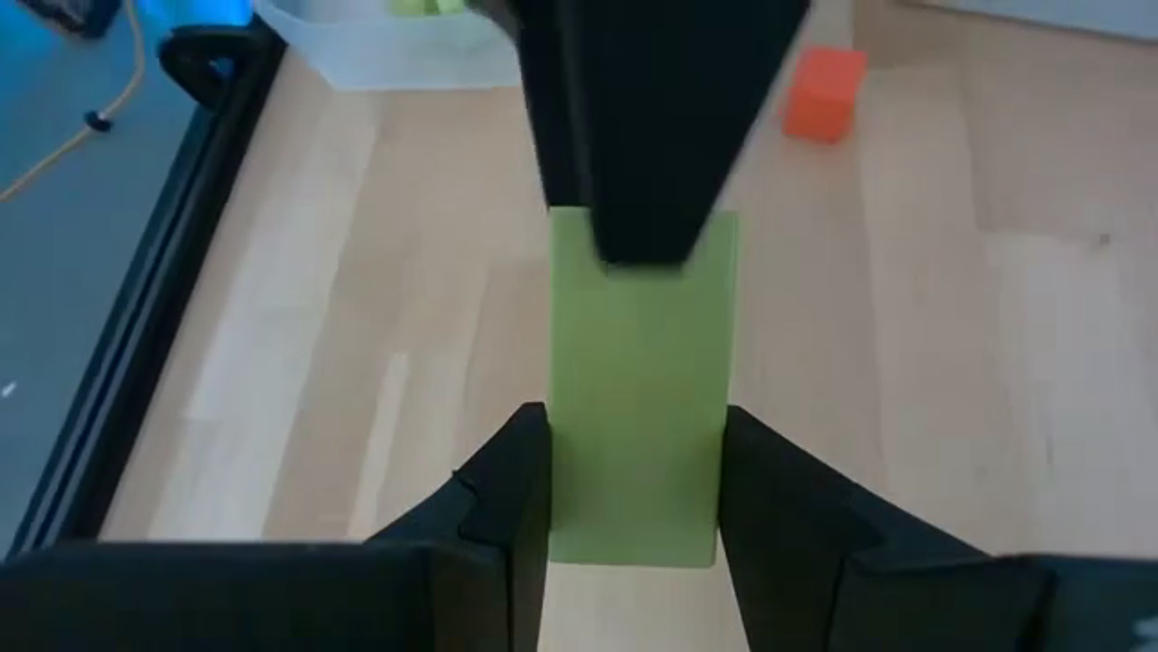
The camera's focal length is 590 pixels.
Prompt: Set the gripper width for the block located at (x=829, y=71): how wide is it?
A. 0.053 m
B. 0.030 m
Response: B

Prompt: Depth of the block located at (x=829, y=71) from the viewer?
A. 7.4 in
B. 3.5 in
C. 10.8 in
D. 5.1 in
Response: C

